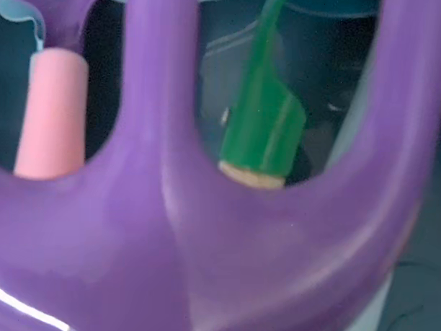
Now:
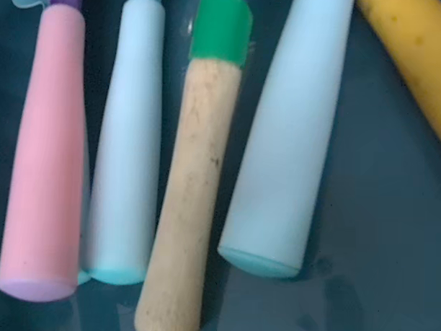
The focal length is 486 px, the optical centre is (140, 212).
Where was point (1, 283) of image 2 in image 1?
out of view
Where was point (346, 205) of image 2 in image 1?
out of view
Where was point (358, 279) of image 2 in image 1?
out of view
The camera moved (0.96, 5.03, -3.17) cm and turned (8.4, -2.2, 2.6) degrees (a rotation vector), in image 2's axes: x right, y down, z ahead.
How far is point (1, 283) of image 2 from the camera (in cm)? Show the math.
Same point in image 1: out of view, so can't triangulate
Depth by eye ≈ 15.7 cm
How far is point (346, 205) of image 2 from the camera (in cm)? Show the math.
Same point in image 1: out of view, so can't triangulate
Depth by eye ≈ 16.2 cm
